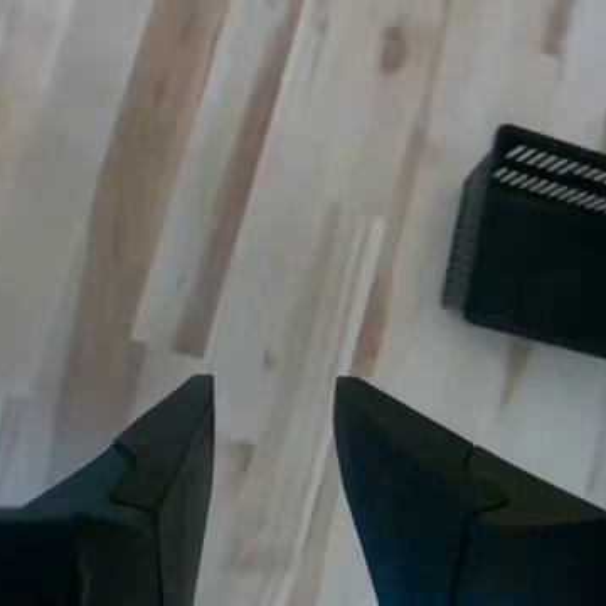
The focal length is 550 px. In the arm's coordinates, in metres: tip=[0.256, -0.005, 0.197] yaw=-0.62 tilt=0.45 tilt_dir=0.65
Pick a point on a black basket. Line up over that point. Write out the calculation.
Black basket: at (588, 263)
Going straight down, the gripper lands at: (201, 369)
Gap right in the picture ~ 0.259 m
Gap up in the picture ~ 0.069 m
Picture right, in the arm's axes = (cos(yaw), sin(yaw)) = (cos(-0.62), sin(-0.62)) = (0.814, -0.581)
Picture up, in the arm's axes = (-sin(yaw), cos(yaw)) = (0.581, 0.814)
Move = gap right * picture right + gap up * picture up = 0.259 * (0.814, -0.581) + 0.069 * (0.581, 0.814) = (0.251, -0.094) m
New position = tip + move = (0.256, -0.005) + (0.251, -0.094) = (0.507, -0.099) m
Length of the move = sqrt(0.251**2 + (-0.094)**2) = 0.268 m
Already lined up (within 0.02 m)? 0.268 >= 0.02, so no
